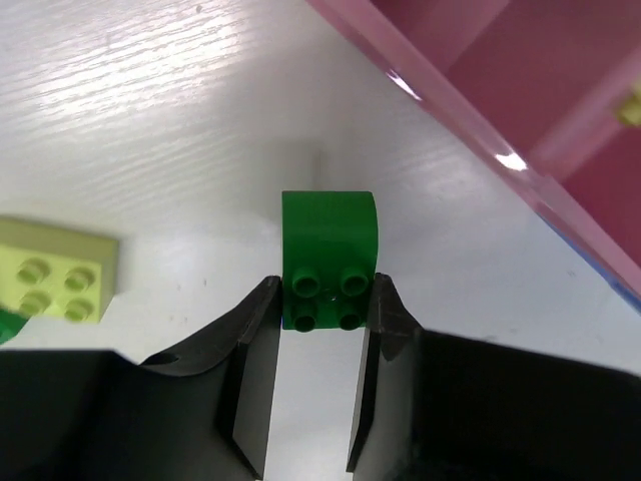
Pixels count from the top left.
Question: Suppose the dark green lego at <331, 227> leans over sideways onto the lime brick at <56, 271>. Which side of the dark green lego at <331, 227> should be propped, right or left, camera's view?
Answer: Left

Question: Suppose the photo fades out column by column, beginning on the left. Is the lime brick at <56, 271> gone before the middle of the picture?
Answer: Yes

